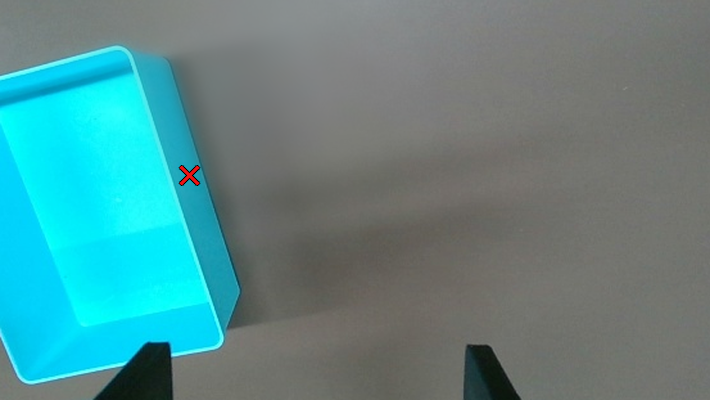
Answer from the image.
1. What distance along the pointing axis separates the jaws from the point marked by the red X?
Around 37.8 cm
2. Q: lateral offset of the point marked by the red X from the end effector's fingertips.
16.7 cm left
